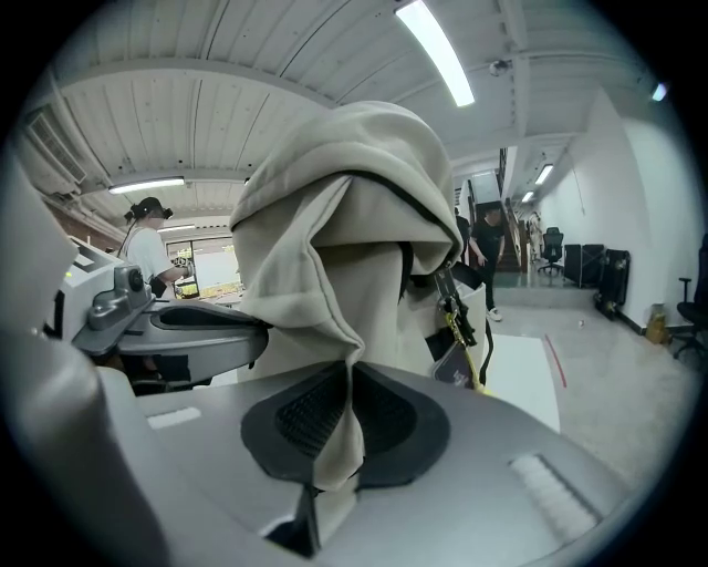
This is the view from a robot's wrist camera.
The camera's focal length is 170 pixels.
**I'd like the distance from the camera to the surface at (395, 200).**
roughly 9.5 cm

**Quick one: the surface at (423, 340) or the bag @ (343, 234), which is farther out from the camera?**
the surface at (423, 340)

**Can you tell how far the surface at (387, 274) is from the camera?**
roughly 12.1 cm

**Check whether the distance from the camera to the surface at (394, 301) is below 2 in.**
no

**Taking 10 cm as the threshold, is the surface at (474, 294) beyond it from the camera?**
yes

